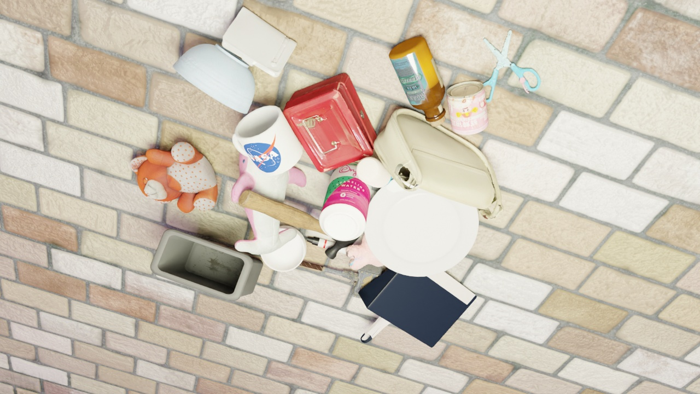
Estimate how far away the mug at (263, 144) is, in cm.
91.2
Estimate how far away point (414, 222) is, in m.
1.05
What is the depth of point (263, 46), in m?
0.86
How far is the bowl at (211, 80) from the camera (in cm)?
88.8
